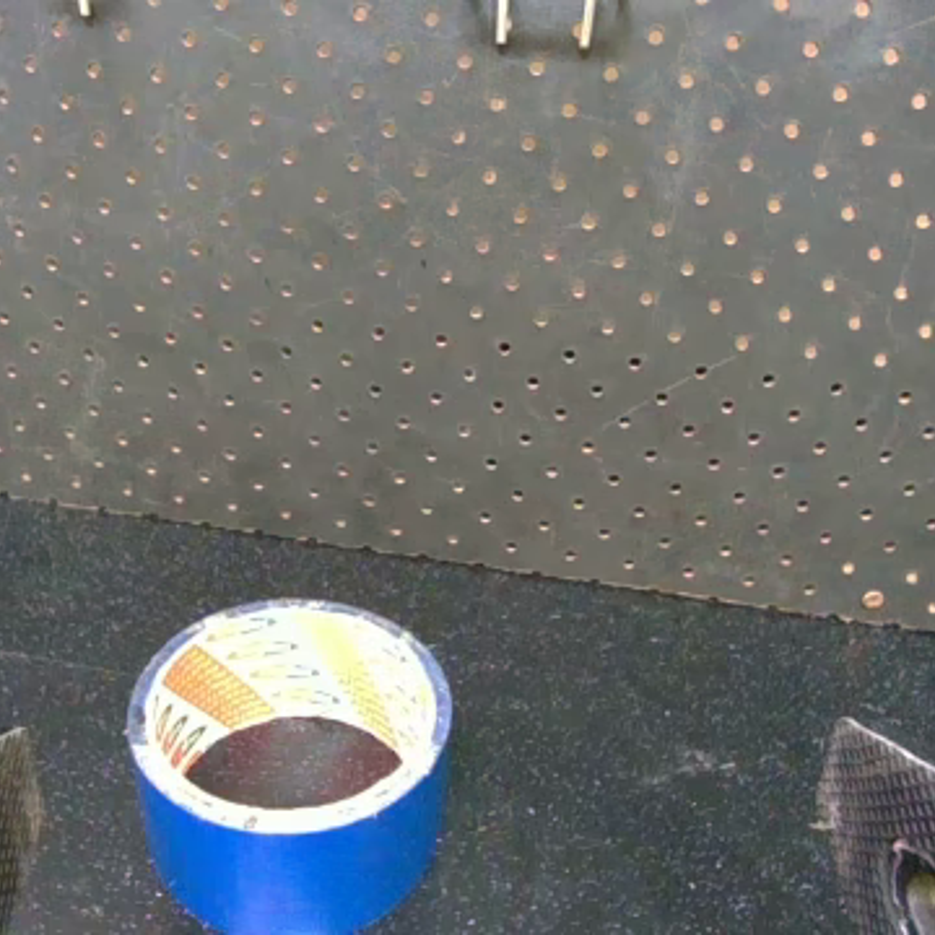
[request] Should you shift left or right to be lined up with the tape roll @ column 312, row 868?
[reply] I'd say left.
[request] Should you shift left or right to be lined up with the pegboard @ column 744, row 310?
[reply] I'd say right.
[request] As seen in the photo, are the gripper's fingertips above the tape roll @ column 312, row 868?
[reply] Yes.
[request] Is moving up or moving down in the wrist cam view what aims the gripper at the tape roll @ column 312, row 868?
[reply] That's a move down.
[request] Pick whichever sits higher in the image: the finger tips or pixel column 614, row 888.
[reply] In the image, the finger tips appear higher than pixel column 614, row 888.
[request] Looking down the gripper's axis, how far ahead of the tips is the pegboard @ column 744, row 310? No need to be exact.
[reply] That'd be 24 centimetres.
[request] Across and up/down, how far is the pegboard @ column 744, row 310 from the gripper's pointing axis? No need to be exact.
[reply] Shift 11 centimetres to the right and 2 centimetres down.
